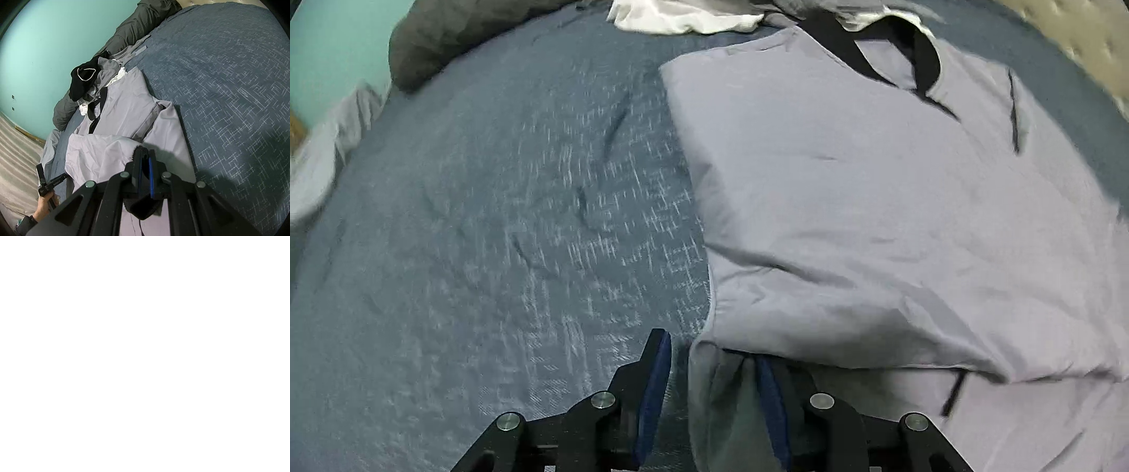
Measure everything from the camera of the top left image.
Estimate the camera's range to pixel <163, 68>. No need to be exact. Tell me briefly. Depth: 28 cm.
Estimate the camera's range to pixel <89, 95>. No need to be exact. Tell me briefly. Depth: 59 cm.
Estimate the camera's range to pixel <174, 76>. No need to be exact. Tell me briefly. Depth: 23 cm.
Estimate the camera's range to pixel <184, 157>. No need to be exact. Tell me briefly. Depth: 12 cm.
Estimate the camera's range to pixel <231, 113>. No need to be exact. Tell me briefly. Depth: 11 cm.
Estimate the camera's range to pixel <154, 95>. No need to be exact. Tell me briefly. Depth: 26 cm.
